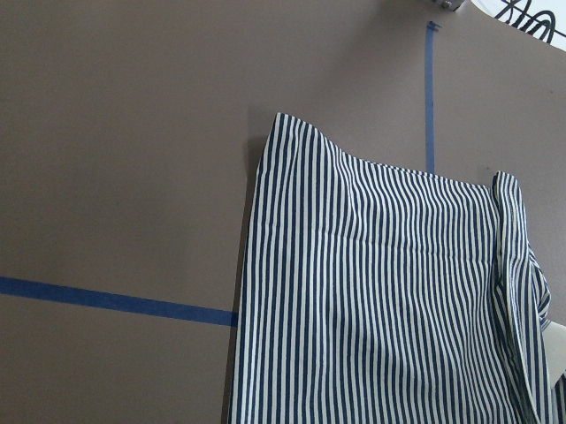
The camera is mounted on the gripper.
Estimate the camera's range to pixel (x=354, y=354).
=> 30.7 centimetres.
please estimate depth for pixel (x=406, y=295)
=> 34.1 centimetres.
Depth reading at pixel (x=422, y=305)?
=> 34.4 centimetres.
